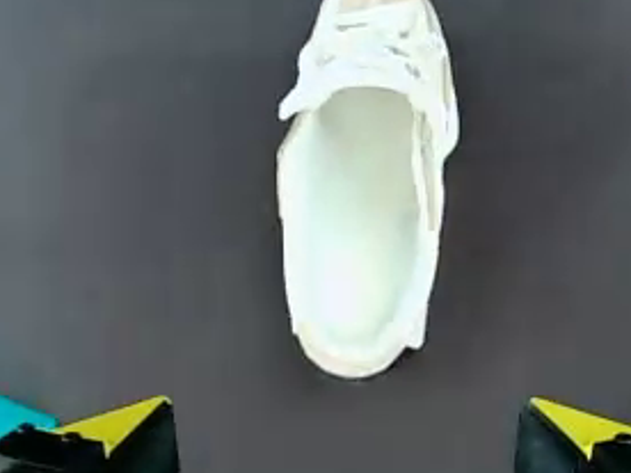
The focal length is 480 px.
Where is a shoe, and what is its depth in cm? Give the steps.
Position in the image: (362, 195)
Endpoints: (277, 165), (441, 173)
Span in the image = √((441 - 277)² + (173 - 165)²) = 164 px
True span ≈ 8.7 cm
Distance from the camera = focal length · true span / span in the image = 480 · 8.7 / 164 = 25.5 cm
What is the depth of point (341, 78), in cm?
19.1
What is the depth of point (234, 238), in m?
0.360
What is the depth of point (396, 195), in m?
0.259
